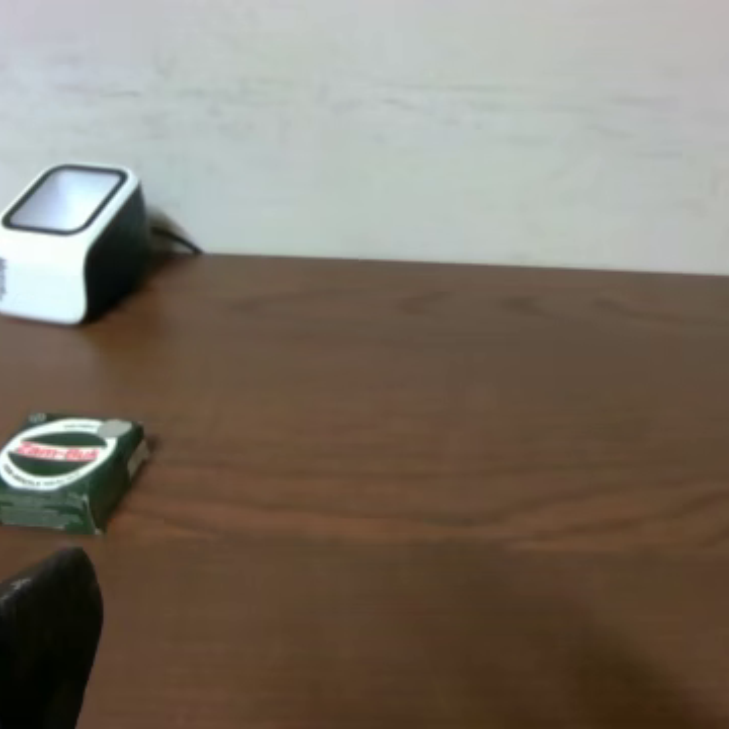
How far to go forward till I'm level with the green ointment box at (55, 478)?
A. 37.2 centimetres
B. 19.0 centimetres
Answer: B
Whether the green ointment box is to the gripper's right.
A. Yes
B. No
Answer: B
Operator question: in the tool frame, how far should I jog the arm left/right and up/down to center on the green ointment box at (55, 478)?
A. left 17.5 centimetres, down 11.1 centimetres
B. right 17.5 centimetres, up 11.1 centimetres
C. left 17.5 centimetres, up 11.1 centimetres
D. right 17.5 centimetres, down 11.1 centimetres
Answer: A
